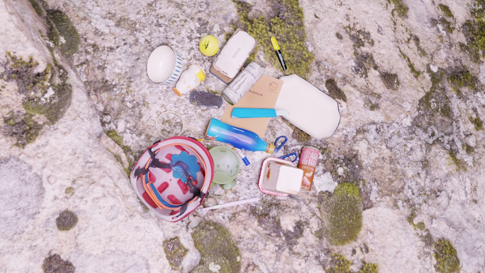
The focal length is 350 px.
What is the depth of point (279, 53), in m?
1.192
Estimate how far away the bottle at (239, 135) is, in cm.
106.9
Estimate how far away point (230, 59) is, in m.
1.097
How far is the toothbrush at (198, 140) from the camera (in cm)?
106.2
